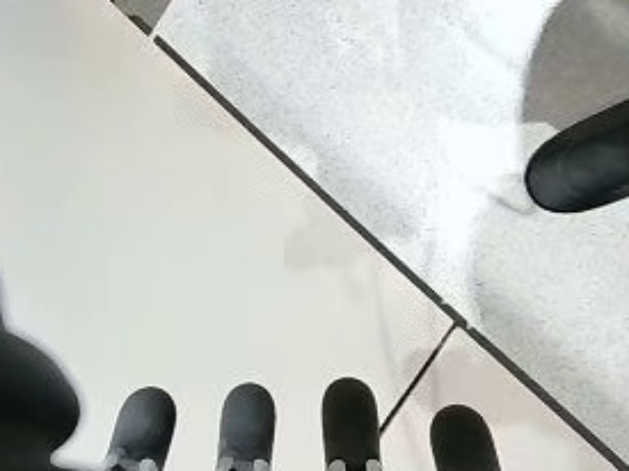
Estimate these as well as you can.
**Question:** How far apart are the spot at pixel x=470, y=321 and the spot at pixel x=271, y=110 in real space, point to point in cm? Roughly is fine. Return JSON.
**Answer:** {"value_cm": 25}

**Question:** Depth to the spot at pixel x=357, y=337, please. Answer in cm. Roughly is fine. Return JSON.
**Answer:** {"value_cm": 40}

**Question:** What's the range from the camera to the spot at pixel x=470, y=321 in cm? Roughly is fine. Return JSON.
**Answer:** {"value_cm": 60}

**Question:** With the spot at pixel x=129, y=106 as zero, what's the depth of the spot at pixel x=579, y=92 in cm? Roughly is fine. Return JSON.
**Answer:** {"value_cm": 12}

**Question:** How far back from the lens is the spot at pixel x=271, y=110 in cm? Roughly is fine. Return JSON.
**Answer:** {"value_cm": 63}

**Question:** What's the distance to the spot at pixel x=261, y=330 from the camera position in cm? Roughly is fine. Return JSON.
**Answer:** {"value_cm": 33}

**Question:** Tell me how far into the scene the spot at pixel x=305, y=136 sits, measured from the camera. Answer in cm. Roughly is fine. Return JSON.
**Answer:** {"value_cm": 62}

